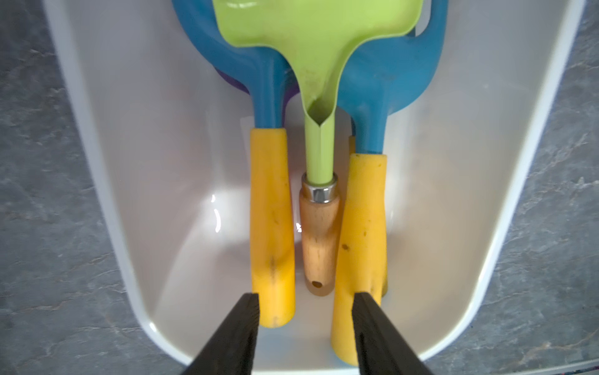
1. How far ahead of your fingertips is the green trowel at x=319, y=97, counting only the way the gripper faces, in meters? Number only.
0.03
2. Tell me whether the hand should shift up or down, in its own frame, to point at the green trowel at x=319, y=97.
up
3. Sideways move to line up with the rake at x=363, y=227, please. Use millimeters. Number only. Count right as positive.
29
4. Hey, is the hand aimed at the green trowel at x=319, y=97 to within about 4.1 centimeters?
no
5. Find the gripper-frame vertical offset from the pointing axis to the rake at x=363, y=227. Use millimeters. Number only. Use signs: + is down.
-26
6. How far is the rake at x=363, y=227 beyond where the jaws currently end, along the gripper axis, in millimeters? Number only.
18
